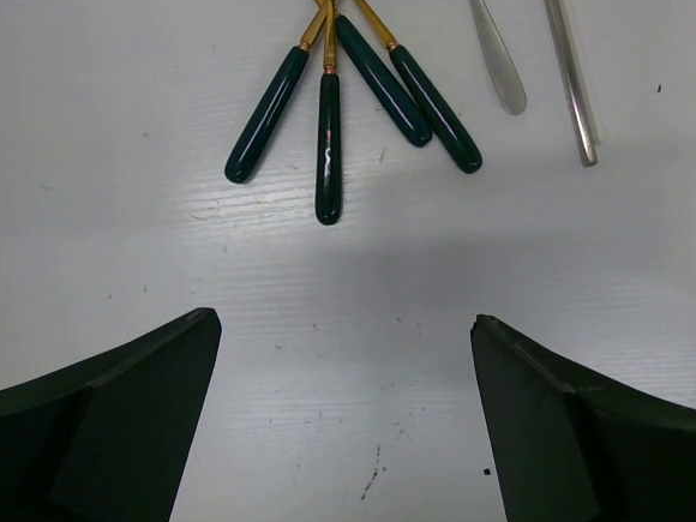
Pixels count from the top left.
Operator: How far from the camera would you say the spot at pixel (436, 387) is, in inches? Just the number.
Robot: 11.4
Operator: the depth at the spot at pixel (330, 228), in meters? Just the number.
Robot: 0.282
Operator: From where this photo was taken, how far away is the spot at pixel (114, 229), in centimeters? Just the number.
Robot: 28.9
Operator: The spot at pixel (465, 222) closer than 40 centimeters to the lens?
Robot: yes
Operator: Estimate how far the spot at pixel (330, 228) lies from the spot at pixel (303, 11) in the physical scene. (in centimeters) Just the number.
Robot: 12.3
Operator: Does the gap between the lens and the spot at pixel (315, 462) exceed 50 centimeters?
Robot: no
